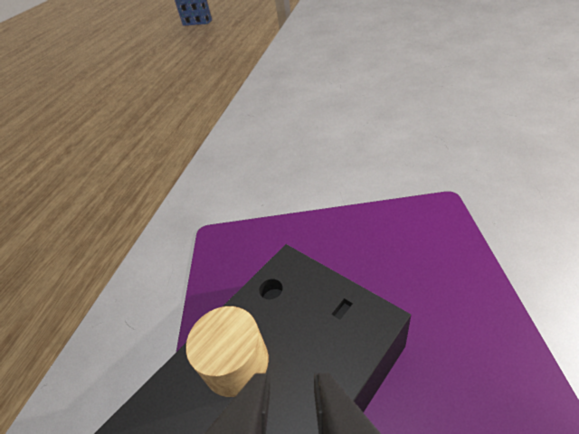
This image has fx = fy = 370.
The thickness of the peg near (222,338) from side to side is 4 centimeters.
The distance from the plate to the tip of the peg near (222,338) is 3 centimeters.
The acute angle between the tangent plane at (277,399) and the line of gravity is 90°.
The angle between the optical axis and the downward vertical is 46°.
